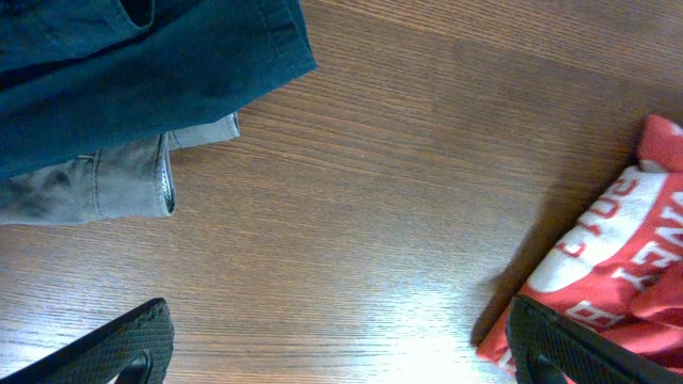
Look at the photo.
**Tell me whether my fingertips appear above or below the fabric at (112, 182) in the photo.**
below

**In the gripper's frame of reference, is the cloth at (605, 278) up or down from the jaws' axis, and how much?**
down: 111 mm

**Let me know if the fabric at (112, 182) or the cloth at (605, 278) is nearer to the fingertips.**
fabric

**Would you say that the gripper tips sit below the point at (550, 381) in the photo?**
no

